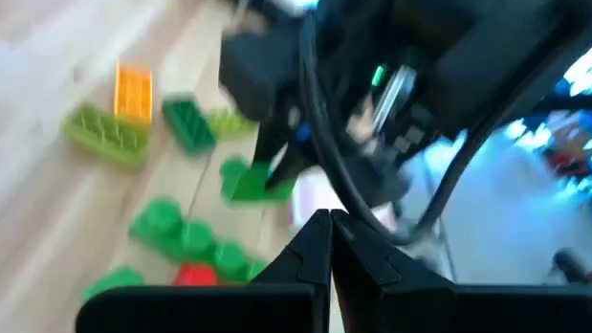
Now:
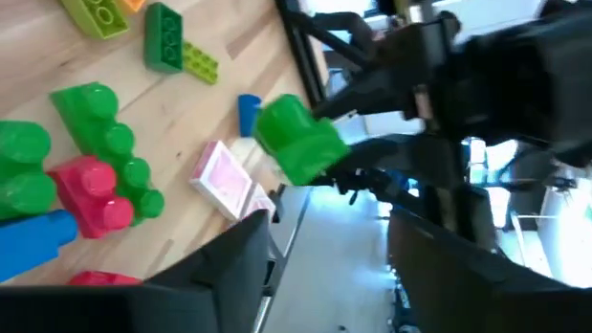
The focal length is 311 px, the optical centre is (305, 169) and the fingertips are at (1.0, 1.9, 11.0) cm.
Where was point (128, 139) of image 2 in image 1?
[205, 233]
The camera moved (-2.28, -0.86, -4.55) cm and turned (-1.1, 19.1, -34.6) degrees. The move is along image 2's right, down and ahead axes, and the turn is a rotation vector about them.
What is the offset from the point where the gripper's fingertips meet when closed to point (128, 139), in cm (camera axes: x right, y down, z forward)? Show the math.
Same point in image 1: (205, 233)
Lens distortion: small
Without the rotation = (205, 233) rotated by (1.1, -19.1, 34.6) degrees = (56, 123)
Disparity in x = 56 - 128 = -72 px
Pixels from centre = 56 - 305 = -249 px
Depth = (focal length * move right - pixels from centre * move ahead) / disparity = (311 * (-2.28) - (-249) * (-4.55)) / (-72) = (-709.08 - 1132.95) / (-72) = -1842.03 / (-72) = 25.6 cm
Right of the camera = (x - centre x) * depth / focal length = (128 - 305) * 25.6 / 311 = -14.6 cm
Down from the camera = (y - centre y) * depth / focal length = (139 - 169) * 25.6 / 311 = -2.5 cm
From the fingertips = (right, down, depth) - fingertips = (-14.6, -2.5, 25.6) - (1.0, 1.9, 11.0) = (-15.6, -4.4, 14.6) cm
Between the fingers? no
